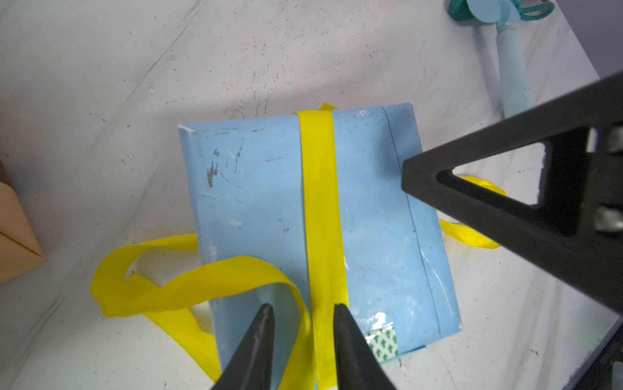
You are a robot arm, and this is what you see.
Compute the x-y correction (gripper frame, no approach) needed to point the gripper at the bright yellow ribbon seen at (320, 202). right 0.007 metres, up 0.032 metres
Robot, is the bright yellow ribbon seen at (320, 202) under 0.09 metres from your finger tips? yep
